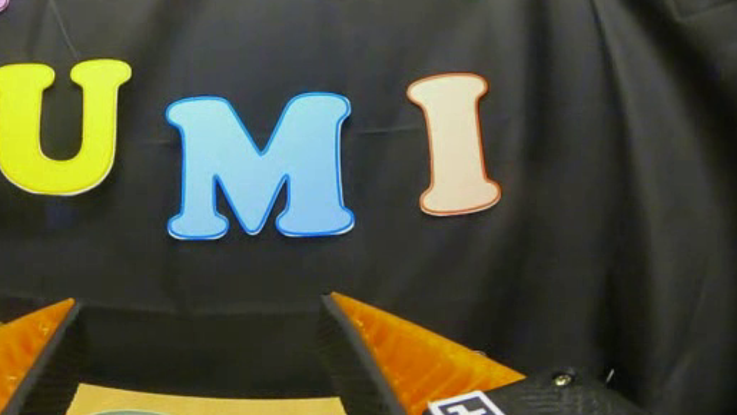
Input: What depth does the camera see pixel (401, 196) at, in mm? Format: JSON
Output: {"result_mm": 875}
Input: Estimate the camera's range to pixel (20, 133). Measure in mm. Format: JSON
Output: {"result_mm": 720}
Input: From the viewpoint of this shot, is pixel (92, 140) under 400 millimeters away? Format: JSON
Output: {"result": false}
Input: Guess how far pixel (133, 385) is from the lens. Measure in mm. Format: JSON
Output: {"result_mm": 805}
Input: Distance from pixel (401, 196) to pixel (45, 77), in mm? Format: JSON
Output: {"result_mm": 768}
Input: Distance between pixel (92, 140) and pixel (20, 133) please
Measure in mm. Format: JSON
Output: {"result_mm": 166}
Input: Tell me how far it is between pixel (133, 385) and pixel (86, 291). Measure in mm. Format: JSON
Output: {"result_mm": 251}
